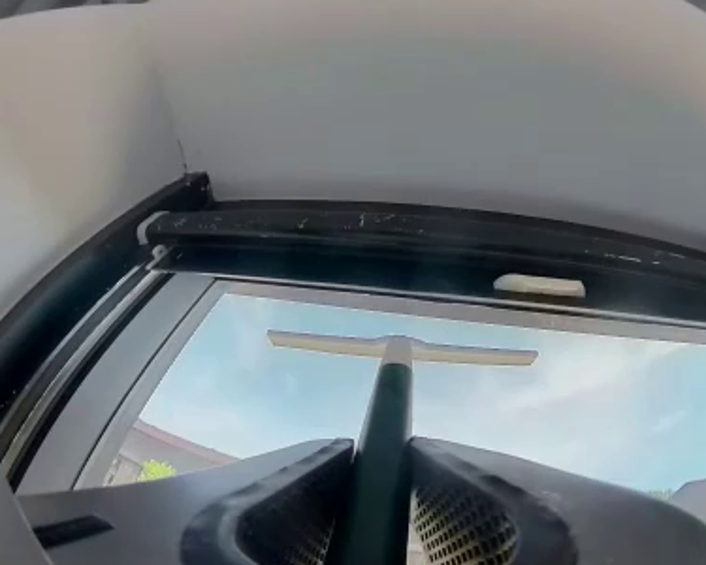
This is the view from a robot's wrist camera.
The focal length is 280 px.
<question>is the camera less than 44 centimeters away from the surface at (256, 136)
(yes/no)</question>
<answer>Yes.</answer>
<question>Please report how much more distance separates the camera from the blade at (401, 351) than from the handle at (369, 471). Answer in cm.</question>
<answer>Around 6.2 centimeters.</answer>
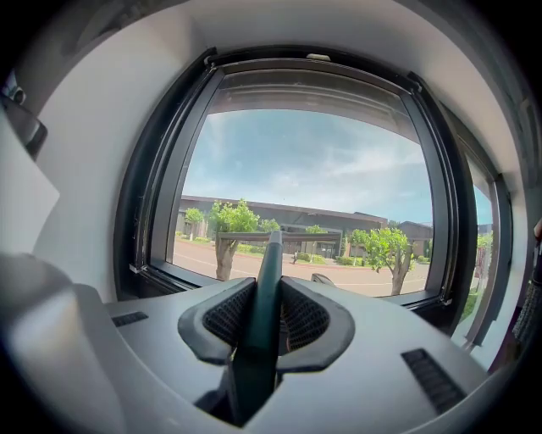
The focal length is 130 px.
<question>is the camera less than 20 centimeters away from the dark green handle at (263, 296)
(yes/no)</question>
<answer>Yes.</answer>
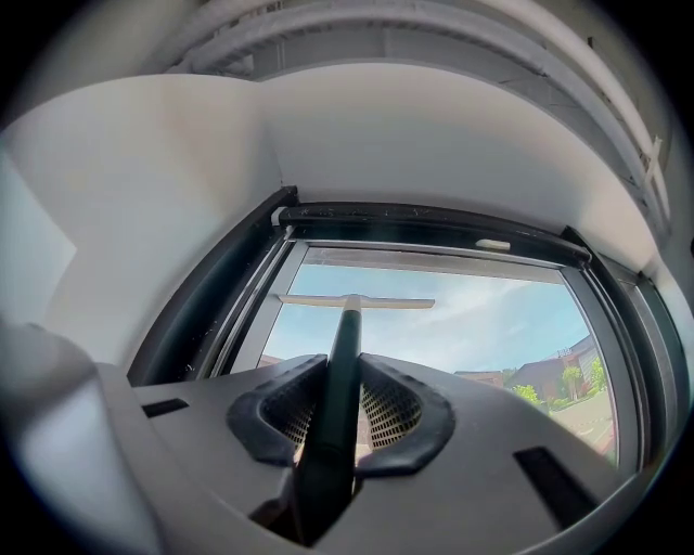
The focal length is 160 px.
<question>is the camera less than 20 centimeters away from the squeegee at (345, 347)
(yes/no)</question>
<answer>Yes.</answer>
